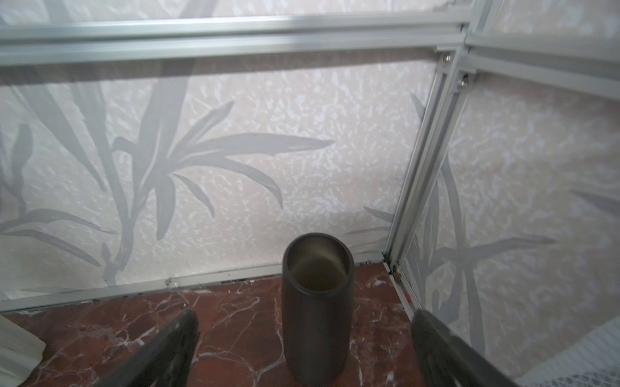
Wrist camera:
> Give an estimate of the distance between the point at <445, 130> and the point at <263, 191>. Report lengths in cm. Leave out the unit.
29.3
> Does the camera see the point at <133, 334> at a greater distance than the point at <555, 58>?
Yes
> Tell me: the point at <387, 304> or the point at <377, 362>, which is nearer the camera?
point at <377, 362>
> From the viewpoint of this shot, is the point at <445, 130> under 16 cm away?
No
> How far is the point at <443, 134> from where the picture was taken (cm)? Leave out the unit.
31.7
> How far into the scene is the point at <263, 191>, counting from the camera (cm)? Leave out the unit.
37.9
